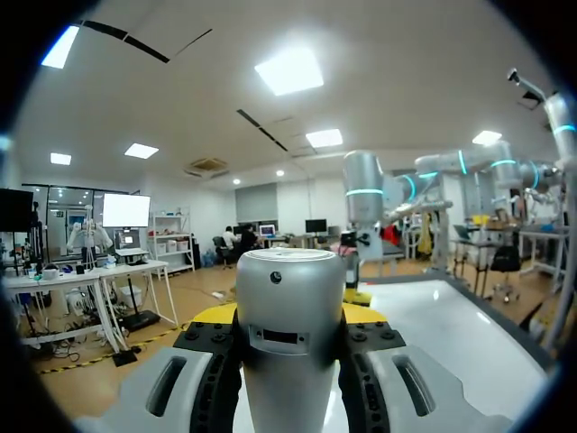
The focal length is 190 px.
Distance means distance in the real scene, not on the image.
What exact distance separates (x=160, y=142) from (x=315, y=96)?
106.24 inches

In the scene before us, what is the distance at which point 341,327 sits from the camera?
0.275 ft

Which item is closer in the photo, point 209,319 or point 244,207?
point 209,319

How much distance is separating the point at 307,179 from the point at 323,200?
2.473ft

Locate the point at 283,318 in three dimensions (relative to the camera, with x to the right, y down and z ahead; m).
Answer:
(-0.004, 0.038, 0.070)

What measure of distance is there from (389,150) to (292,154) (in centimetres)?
220.3

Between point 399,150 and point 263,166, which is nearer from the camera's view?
point 399,150

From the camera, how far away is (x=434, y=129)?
8.107 ft

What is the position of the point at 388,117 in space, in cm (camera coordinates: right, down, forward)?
(150.7, -167.4, 242.3)

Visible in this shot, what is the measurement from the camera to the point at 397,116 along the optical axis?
2.352 m

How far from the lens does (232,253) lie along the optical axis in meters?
5.005

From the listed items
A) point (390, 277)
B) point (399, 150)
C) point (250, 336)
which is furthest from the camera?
point (399, 150)

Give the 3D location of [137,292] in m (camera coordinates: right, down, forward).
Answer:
(-2.196, 0.982, 1.895)

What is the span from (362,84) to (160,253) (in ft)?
16.057

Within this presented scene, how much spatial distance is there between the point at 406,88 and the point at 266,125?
7.071 feet

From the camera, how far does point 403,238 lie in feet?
13.899

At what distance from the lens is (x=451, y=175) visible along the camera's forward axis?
3593 millimetres

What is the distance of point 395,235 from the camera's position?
4.070 metres

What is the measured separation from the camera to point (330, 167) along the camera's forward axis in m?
4.646

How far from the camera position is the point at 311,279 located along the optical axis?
7.2cm

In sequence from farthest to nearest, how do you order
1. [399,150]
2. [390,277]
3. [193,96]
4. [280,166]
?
[280,166]
[399,150]
[193,96]
[390,277]

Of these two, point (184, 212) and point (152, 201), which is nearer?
point (152, 201)

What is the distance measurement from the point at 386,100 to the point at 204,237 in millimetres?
5337
